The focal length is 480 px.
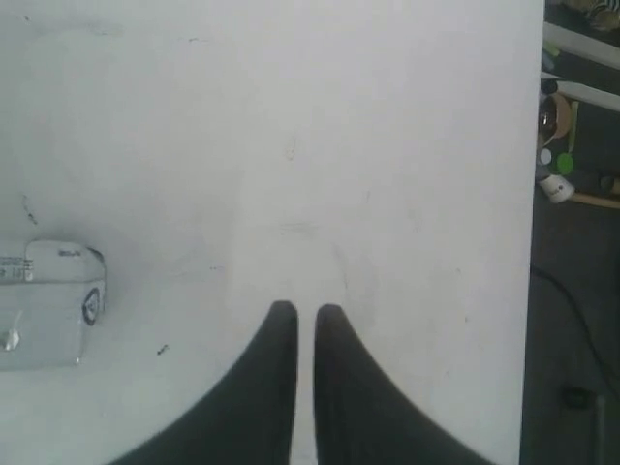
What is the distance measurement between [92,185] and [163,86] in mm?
71

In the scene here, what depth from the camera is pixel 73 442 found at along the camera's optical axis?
253mm

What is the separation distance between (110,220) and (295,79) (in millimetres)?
145

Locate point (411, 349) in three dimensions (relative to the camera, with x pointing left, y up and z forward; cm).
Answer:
(-6.9, -9.3, 32.6)

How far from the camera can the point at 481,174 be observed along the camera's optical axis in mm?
359

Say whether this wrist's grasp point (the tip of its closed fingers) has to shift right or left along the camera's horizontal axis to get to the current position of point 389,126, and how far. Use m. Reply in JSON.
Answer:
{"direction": "right", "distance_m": 0.057}

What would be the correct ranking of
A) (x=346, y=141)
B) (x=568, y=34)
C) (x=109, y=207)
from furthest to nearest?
(x=568, y=34)
(x=346, y=141)
(x=109, y=207)

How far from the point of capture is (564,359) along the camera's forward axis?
1.389 m

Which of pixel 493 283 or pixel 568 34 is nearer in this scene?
pixel 493 283

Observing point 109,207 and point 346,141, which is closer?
point 109,207

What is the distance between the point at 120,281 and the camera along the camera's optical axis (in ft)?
0.877

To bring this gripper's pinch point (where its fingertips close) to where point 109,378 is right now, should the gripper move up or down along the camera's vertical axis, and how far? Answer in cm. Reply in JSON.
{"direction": "down", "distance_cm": 5.8}

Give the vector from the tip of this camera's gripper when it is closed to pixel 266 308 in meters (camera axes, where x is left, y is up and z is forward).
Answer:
(0.025, -0.028, 0.174)

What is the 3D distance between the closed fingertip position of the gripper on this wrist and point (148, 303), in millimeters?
177

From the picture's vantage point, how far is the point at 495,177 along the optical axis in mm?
363

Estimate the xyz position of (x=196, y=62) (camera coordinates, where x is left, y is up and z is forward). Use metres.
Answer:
(0.069, 0.091, 0.292)

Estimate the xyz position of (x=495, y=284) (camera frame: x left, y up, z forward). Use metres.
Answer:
(-0.138, -0.053, 0.354)

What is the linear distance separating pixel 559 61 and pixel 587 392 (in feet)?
3.109

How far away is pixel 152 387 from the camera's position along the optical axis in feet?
0.880

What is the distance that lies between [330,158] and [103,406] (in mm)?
197

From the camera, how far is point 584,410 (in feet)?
4.575

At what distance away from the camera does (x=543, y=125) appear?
119.9cm

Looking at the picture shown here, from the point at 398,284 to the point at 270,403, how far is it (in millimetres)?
263

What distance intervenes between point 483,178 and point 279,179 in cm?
16.0

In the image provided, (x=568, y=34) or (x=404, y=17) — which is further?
(x=568, y=34)

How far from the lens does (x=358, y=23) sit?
33.4 centimetres

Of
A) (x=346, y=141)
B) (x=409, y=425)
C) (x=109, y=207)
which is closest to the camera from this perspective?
(x=409, y=425)
